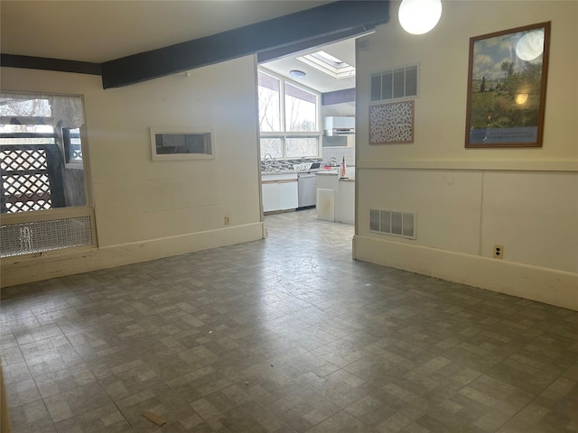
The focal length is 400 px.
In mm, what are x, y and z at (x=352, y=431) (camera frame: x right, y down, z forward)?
(308, 1042, 1937)

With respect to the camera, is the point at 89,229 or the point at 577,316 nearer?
the point at 577,316

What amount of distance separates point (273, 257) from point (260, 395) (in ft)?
9.48

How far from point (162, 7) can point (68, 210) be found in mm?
2785

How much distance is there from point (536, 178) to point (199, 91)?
4.09 m

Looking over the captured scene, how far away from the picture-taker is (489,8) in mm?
3506

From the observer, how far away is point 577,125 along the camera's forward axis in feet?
10.3

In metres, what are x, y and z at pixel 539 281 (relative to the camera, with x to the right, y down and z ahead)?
(2.14, 0.56, 3.42)

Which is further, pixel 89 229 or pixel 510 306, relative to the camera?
pixel 89 229

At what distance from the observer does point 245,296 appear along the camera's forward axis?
3748 millimetres

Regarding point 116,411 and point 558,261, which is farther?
point 558,261

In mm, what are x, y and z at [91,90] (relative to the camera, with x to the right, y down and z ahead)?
(-2240, -1430, 4543)

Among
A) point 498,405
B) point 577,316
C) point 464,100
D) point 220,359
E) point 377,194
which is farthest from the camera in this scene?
point 377,194

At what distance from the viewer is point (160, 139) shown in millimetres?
5125

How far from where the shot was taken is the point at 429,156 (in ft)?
13.5

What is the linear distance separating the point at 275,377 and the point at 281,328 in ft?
2.17

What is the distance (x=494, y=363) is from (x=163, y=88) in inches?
181

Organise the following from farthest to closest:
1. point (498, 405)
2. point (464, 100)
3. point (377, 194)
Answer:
point (377, 194), point (464, 100), point (498, 405)

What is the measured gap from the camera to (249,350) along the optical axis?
2.74m

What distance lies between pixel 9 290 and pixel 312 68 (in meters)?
6.87

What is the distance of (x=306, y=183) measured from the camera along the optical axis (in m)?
9.07

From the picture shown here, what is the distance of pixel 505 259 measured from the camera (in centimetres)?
364

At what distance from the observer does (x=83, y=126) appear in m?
4.55
